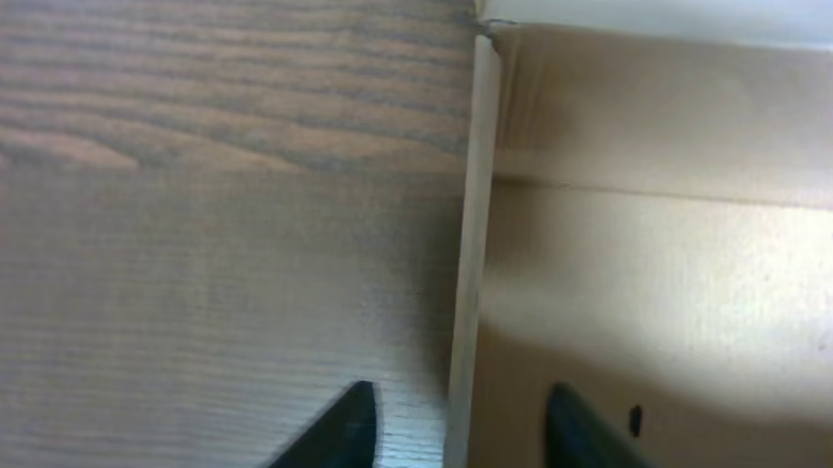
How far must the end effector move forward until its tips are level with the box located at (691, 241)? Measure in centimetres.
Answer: roughly 10.6 centimetres
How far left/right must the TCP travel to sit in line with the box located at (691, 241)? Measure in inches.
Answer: right 3.9 inches
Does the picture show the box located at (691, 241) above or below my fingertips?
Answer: above
